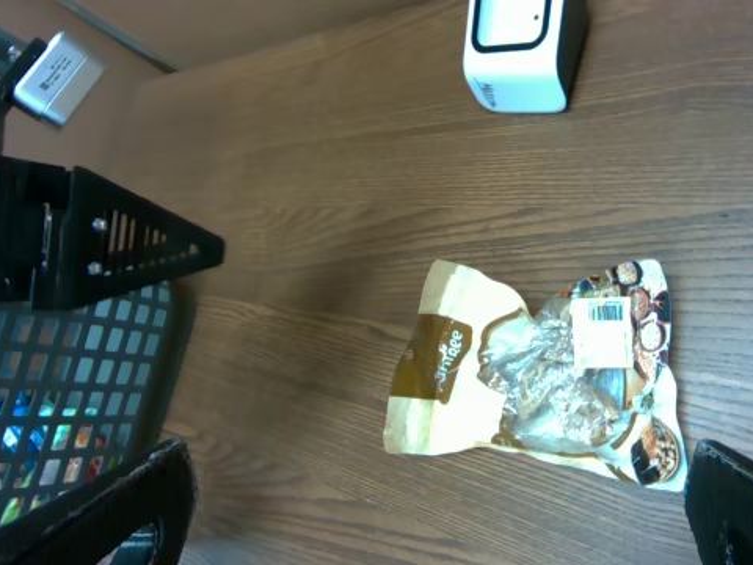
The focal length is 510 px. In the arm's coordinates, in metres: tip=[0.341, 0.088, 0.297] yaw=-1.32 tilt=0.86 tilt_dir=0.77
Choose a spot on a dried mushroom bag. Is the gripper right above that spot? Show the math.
Dried mushroom bag: at (548, 385)
Going straight down, the gripper lands at: (657, 443)
Gap right in the image ≈ -0.068 m
Gap up in the image ≈ 0.040 m
Image right, in the arm's axes = (cos(yaw), sin(yaw)) = (cos(-1.32), sin(-1.32)) = (0.248, -0.969)
Image up, in the arm's axes = (-sin(yaw), cos(yaw)) = (0.969, 0.248)
Move = gap right × image right + gap up × image up = -0.068 × (0.248, -0.969) + 0.040 × (0.969, 0.248) = (0.022, 0.076) m
Target = tip + move = (0.341, 0.088) + (0.022, 0.076) = (0.363, 0.164) m
Distance to move = √(0.022² + 0.076²) = 0.079 m
Lined up (within 0.02 m)? 0.079 ≥ 0.02, so no
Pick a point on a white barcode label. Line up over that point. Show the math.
White barcode label: at (601, 314)
Going straight down, the gripper lands at: (657, 443)
Gap right in the image ≈ -0.026 m
Gap up in the image ≈ 0.087 m
Image right, in the arm's axes = (cos(yaw), sin(yaw)) = (cos(-1.32), sin(-1.32)) = (0.248, -0.969)
Image up, in the arm's axes = (-sin(yaw), cos(yaw)) = (0.969, 0.248)
Move = gap right × image right + gap up × image up = -0.026 × (0.248, -0.969) + 0.087 × (0.969, 0.248) = (0.078, 0.047) m
Target = tip + move = (0.341, 0.088) + (0.078, 0.047) = (0.419, 0.135) m
Distance to move = √(0.078² + 0.047²) = 0.091 m
Lined up before the move (within 0.02 m)? 0.091 ≥ 0.02, so no
